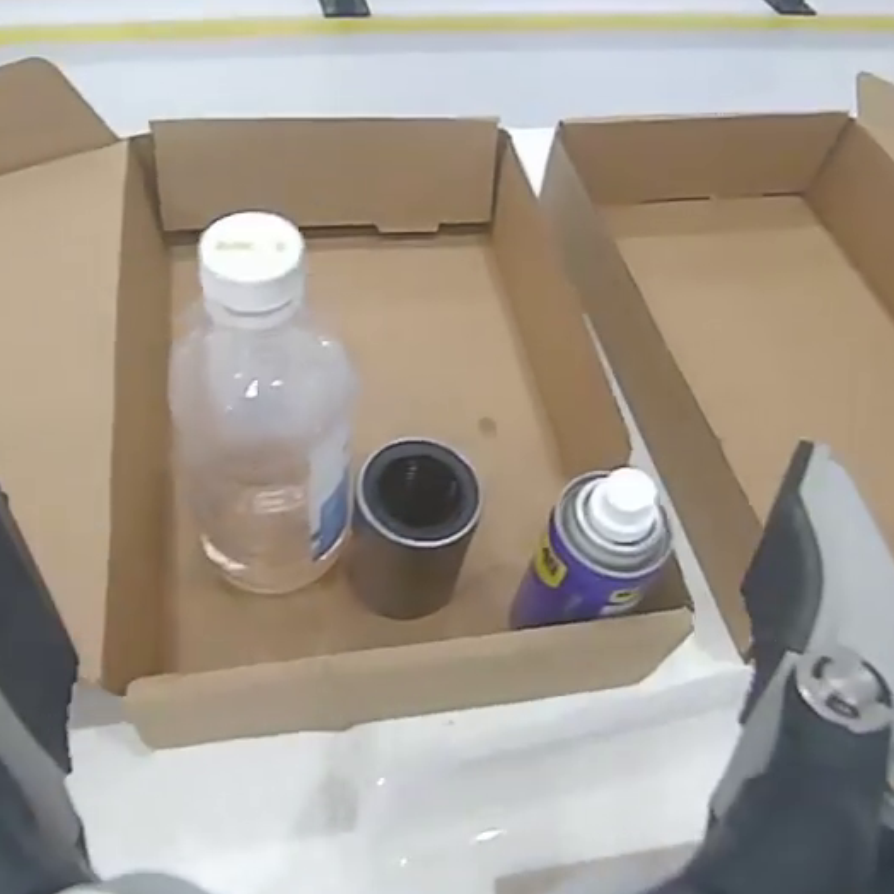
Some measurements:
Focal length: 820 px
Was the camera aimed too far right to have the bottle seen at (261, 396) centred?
yes
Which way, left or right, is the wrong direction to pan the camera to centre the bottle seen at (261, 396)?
right
